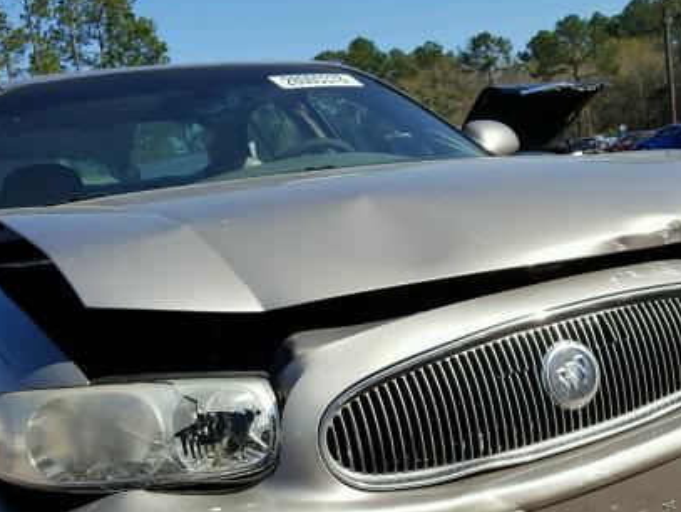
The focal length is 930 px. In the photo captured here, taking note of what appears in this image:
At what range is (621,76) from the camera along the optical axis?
72239mm

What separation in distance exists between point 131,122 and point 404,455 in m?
1.82

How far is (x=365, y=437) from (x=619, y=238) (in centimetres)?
59

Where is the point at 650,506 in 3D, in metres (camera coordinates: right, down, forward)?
(0.53, 0.43, 1.56)

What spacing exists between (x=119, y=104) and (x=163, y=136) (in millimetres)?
198

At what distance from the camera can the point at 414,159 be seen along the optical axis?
9.06 feet

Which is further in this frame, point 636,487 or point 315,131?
point 315,131

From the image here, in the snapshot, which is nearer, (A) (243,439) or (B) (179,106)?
(A) (243,439)

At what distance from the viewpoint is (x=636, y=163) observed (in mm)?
2082

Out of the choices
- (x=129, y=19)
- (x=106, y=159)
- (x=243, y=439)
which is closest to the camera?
(x=243, y=439)

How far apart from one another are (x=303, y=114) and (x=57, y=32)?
43.4 metres

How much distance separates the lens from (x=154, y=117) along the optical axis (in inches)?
118

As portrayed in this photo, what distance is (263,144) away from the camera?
297cm

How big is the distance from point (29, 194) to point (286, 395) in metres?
1.49

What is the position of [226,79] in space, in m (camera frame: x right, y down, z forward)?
(-0.38, -0.60, 3.25)

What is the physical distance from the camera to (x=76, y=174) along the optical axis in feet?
8.99

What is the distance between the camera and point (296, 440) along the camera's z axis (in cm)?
140

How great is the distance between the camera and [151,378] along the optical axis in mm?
1456

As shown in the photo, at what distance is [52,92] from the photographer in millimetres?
3075

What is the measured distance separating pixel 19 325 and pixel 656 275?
1127 mm

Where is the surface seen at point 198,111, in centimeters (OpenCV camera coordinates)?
(-45, -46, 306)

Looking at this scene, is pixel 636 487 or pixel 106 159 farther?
pixel 106 159

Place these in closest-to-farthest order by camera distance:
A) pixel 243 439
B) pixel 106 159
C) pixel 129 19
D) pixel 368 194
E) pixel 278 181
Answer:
1. pixel 243 439
2. pixel 368 194
3. pixel 278 181
4. pixel 106 159
5. pixel 129 19
